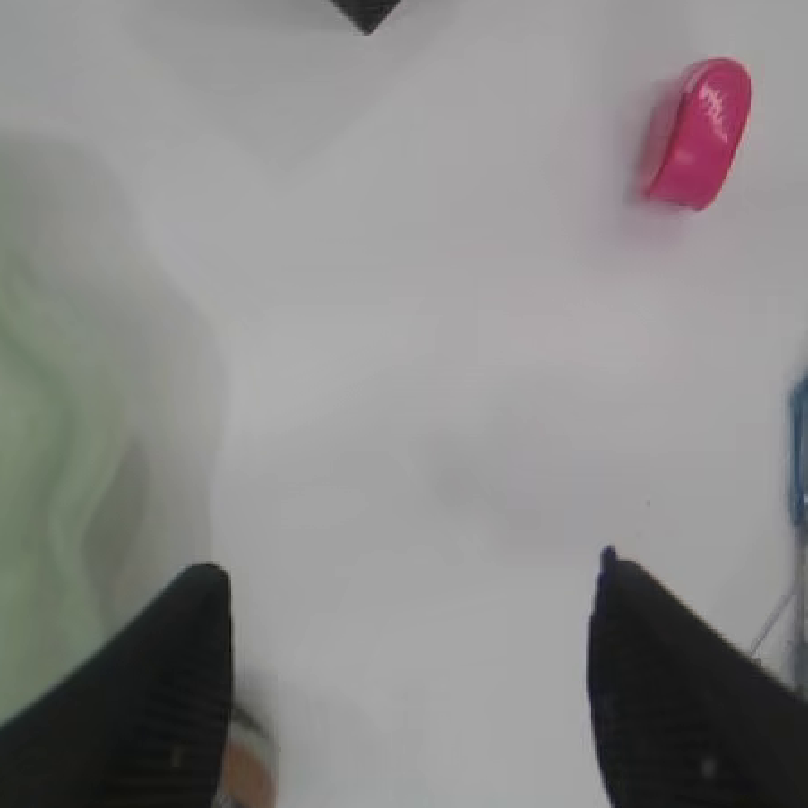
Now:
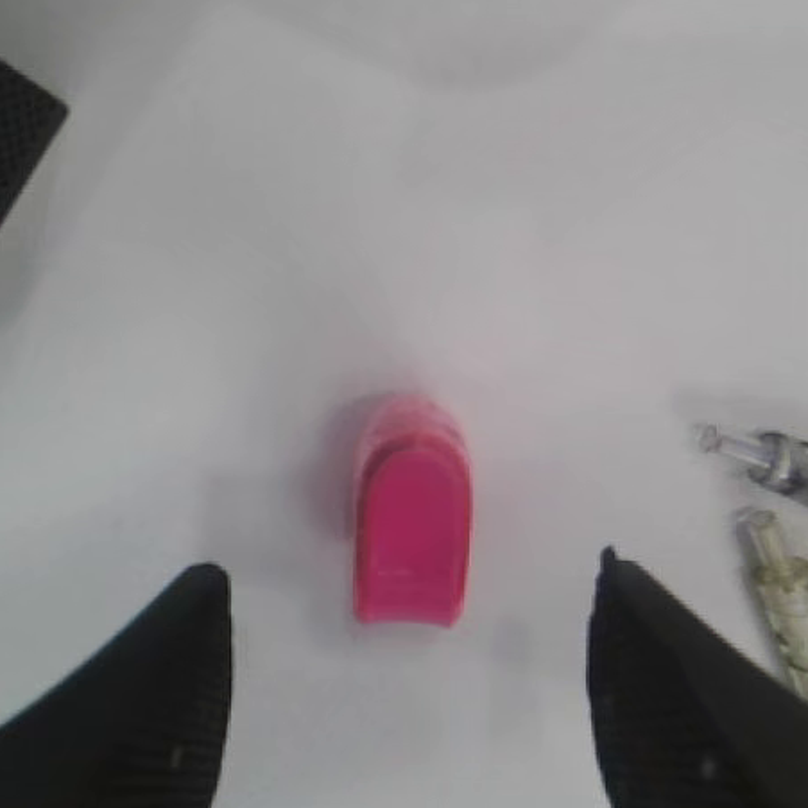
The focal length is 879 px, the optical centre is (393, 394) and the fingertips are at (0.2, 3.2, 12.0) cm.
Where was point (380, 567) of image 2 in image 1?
[678, 153]
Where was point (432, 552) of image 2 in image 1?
[711, 149]
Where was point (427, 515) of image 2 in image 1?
[716, 122]
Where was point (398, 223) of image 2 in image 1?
out of view
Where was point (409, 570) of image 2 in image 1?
[694, 158]
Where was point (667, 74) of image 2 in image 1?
out of view
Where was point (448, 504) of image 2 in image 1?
[730, 120]
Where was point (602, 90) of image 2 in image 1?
out of view
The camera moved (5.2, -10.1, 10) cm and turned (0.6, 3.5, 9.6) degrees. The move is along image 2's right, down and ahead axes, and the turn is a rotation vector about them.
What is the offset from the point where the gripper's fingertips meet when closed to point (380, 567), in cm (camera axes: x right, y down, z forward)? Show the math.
In image 1: (678, 153)
Lens distortion: small
Without the rotation = (678, 153) rotated by (-0.6, -3.5, -9.6) degrees = (577, 128)
Parallax in y = 128 - 567 = -439 px
Pixels from centre = 128 - 394 = -266 px
Depth = (focal length * move down - pixels from centre * move ahead) / parallax = (879 * (-10.1) - (-266) * 10) / (-439) = (-8877.9 - (-2660)) / (-439) = -6217.9 / (-439) = 14.2 cm
Right of the camera = (x - centre x) * depth / focal length = (380 - 393) * 14.2 / 879 = -0.2 cm
Down from the camera = (y - centre y) * depth / focal length = (567 - 394) * 14.2 / 879 = 2.8 cm
From the fingertips = (right, down, depth) - fingertips = (-0.2, 2.8, 14.2) - (0.2, 3.2, 12.0) = (-0.4, -0.4, 2.2) cm
Would the fingertips close on that exact spot? no
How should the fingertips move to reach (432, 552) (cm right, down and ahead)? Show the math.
In image 1: (711, 149)
Lens distortion: small
Without the rotation = (711, 149) rotated by (-0.6, -3.5, -9.6) degrees = (608, 119)
Parallax in y = 119 - 552 = -433 px
Pixels from centre = 119 - 394 = -275 px
Depth = (focal length * move down - pixels from centre * move ahead) / parallax = (879 * (-10.1) - (-275) * 10) / (-433) = (-8877.9 - (-2750)) / (-433) = -6127.9 / (-433) = 14.2 cm
Right of the camera = (x - centre x) * depth / focal length = (432 - 393) * 14.2 / 879 = 0.6 cm
Down from the camera = (y - centre y) * depth / focal length = (552 - 394) * 14.2 / 879 = 2.6 cm
From the fingertips = (right, down, depth) - fingertips = (0.6, 2.6, 14.2) - (0.2, 3.2, 12.0) = (0.4, -0.6, 2.2) cm
Would the fingertips close on that exact spot? no
